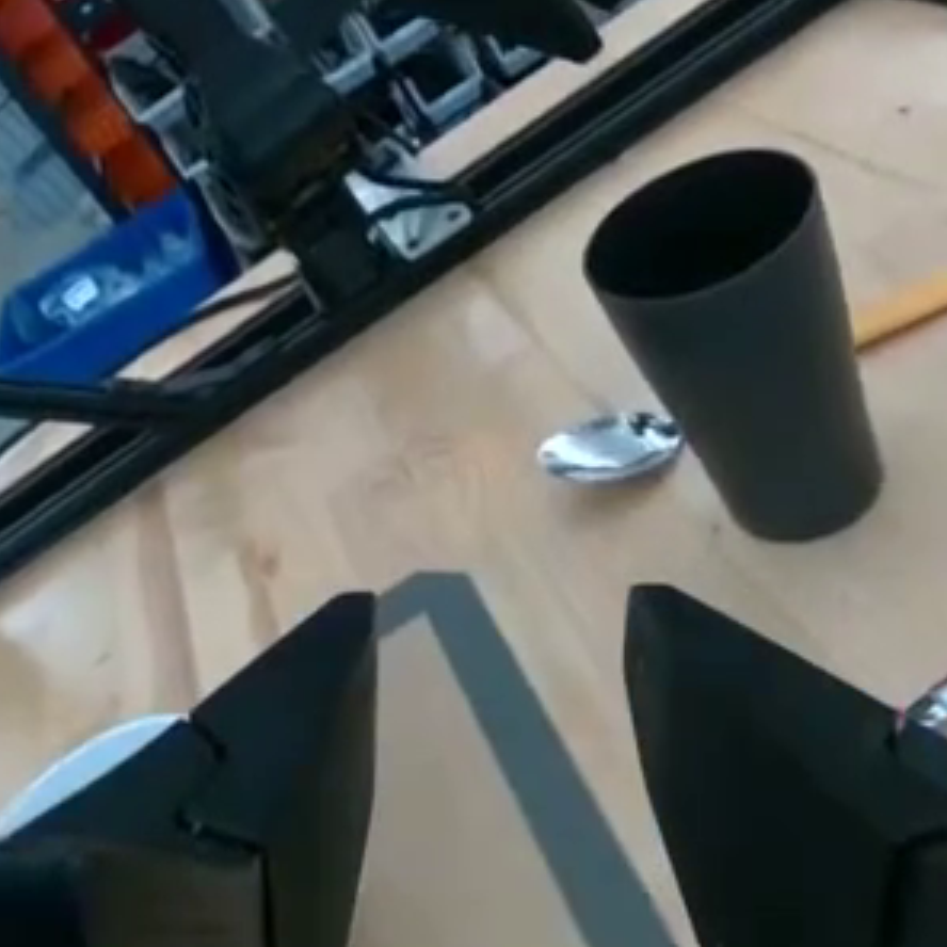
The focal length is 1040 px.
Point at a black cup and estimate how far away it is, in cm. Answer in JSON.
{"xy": [708, 254], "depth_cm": 36.1}
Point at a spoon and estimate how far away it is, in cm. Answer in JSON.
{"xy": [619, 446], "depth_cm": 45.7}
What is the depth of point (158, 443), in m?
0.665
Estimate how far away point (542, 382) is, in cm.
53.5
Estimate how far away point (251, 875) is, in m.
0.055
